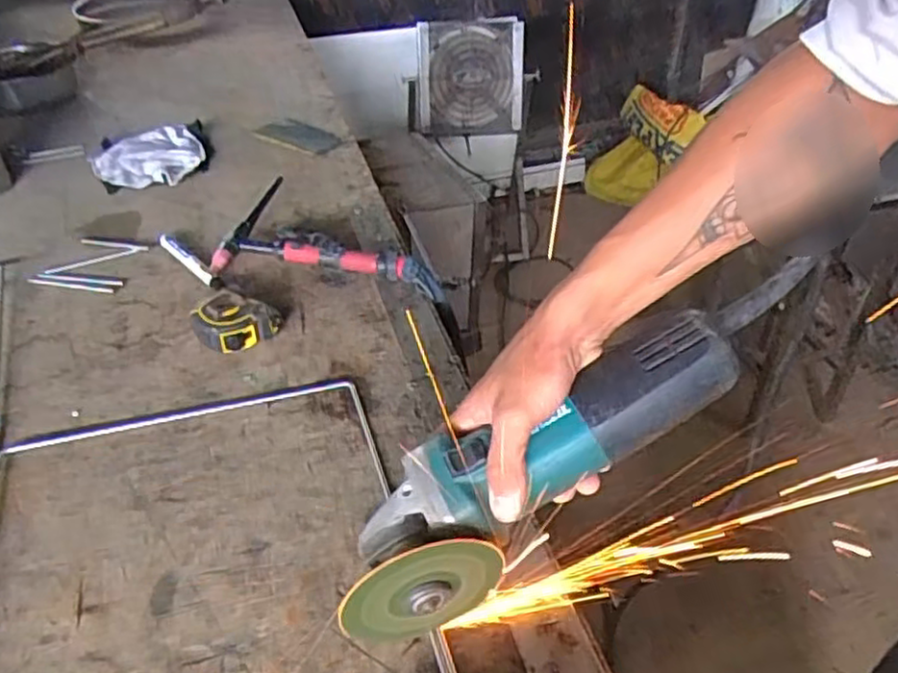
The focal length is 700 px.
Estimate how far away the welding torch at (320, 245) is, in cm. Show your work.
Edges: (210, 259), (443, 290)
True size: about 27.1 cm
Size in the image = sqrt((443 - 210)^2 + (290 - 259)^2) = 235 px
Depth = focal length * true size / size in the image = 700 * 27.1 / 235 = 80.7 cm
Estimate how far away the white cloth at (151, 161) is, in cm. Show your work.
Edges: (92, 172), (212, 147)
True size: about 17.3 cm
Size in the image = sqrt((212 - 92)^2 + (172 - 147)^2) = 123 px
Depth = focal length * true size / size in the image = 700 * 17.3 / 123 = 98.5 cm
